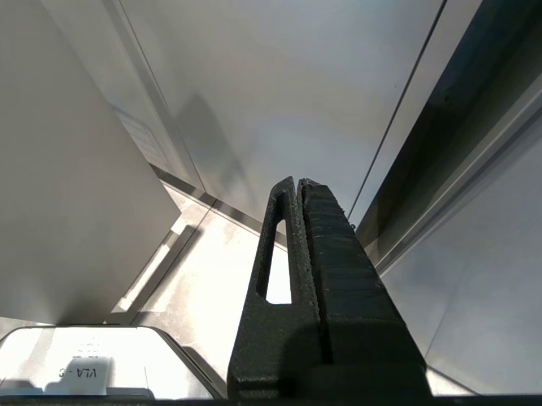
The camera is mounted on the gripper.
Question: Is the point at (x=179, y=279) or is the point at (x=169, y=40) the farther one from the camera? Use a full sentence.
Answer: Comparing the point at (x=169, y=40) and the point at (x=179, y=279), the more distant object is the point at (x=179, y=279).

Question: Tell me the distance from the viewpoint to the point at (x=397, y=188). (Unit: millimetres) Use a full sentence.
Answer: Looking through the camera, the point at (x=397, y=188) is about 418 mm away.

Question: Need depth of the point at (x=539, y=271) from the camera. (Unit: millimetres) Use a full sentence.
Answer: The point at (x=539, y=271) is at a depth of 293 mm.

